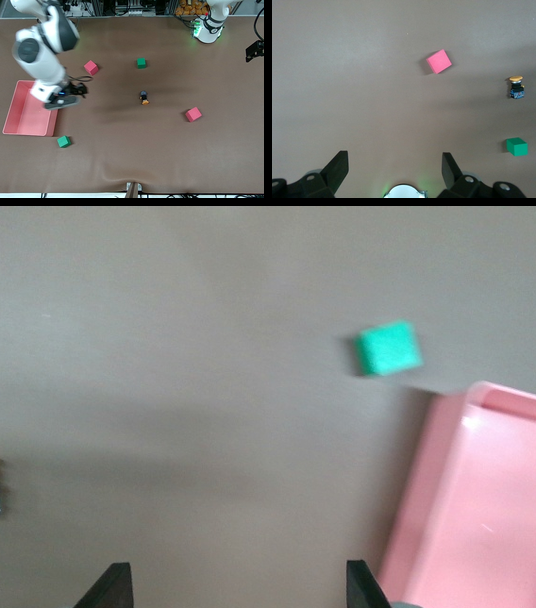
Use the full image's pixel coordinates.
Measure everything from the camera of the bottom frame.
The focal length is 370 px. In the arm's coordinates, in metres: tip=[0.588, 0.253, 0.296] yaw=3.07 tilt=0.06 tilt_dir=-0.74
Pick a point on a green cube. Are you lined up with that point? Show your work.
Green cube: at (389, 347)
Spot straight below the gripper: (263, 462)
Gap right in the image ≈ 0.140 m
Gap up in the image ≈ 0.131 m
Image right, in the arm's axes = (cos(yaw), sin(yaw)) = (cos(3.07), sin(3.07)) = (-0.997, 0.072)
Image up, in the arm's axes = (-sin(yaw), cos(yaw)) = (-0.072, -0.997)
Move = gap right × image right + gap up × image up = 0.140 × (-0.997, 0.072) + 0.131 × (-0.072, -0.997) = (-0.149, -0.121) m
New position = tip + move = (0.588, 0.253) + (-0.149, -0.121) = (0.439, 0.132) m
Length of the move = √((-0.149)² + (-0.121)²) = 0.192 m
Lined up (within 0.02 m)? 0.192 ≥ 0.02, so no
